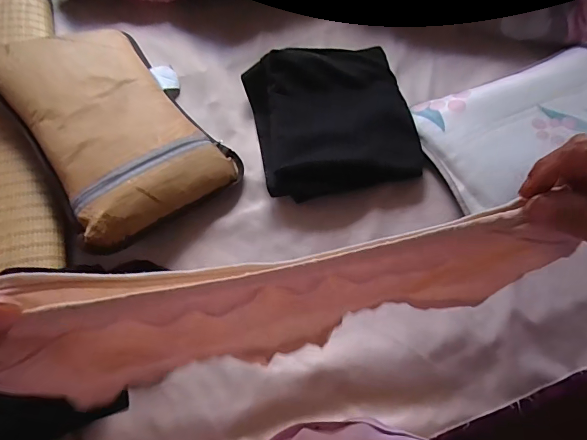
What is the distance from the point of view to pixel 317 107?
2.102ft

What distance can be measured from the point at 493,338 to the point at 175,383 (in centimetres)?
42.5

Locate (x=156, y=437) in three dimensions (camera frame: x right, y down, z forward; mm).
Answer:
(-171, 273, 507)

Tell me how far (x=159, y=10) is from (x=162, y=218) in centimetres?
56.3

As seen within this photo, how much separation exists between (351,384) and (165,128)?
47.1 centimetres

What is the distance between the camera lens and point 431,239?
0.21 meters

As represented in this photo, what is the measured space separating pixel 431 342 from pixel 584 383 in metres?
0.22

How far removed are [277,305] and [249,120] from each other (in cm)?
52.7

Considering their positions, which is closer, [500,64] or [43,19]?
[500,64]

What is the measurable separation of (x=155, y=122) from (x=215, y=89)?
0.15m

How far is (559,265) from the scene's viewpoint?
54.2cm

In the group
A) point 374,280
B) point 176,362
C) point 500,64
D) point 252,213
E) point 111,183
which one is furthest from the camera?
point 500,64

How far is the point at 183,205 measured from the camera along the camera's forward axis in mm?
591

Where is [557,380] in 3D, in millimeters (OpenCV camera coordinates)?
(353, 214, 509)

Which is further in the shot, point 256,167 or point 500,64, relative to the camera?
point 500,64

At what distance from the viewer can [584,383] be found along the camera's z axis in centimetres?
51.1

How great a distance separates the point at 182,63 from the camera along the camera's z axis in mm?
768

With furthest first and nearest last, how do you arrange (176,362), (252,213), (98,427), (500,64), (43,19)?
(43,19)
(500,64)
(252,213)
(98,427)
(176,362)

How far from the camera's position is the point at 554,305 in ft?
1.73

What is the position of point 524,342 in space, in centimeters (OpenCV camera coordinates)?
(31.3, 16.6, 51.8)

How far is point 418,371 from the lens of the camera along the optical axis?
1.660 feet

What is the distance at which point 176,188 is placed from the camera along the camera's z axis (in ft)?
1.91

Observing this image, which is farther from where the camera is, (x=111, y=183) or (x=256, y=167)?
(x=256, y=167)
